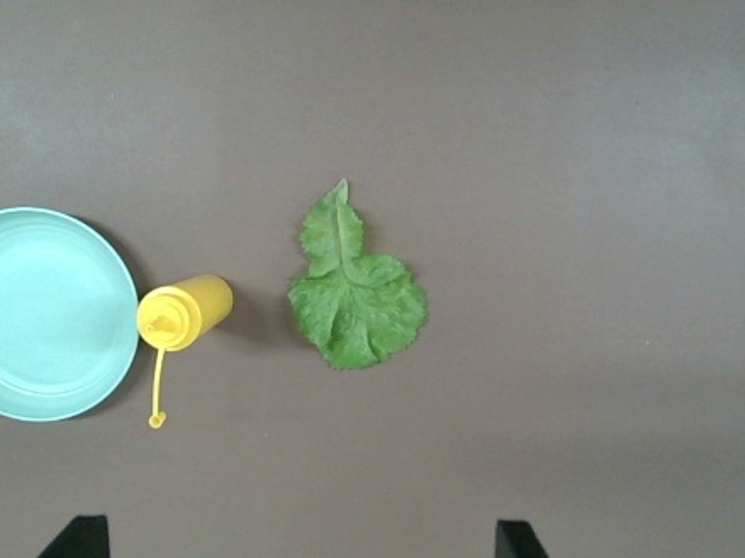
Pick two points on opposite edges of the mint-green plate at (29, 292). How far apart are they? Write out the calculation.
True span ≈ 19.6 cm
Edges: (31, 209), (31, 419)
Span in the image = 419 - 209 = 210 px
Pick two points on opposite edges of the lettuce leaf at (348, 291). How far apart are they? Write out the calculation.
True span ≈ 14.4 cm
Edges: (302, 227), (393, 354)
Span in the image = sqrt((393 - 302)^2 + (354 - 227)^2) = 156 px
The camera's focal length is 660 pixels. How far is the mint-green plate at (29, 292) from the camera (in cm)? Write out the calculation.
Depth = focal length * true span / span in the image = 660 * 19.6 / 210 = 61.6 cm
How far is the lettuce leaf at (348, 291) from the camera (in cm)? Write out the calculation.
Depth = focal length * true span / span in the image = 660 * 14.4 / 156 = 60.9 cm
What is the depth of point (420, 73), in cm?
58.5
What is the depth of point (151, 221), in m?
0.607
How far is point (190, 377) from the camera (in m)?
0.626
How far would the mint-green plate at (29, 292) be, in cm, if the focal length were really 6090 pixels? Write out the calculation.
Depth = focal length * true span / span in the image = 6090 * 19.6 / 210 = 568.4 cm
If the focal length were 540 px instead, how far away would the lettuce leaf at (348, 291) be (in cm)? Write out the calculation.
Depth = focal length * true span / span in the image = 540 * 14.4 / 156 = 49.8 cm
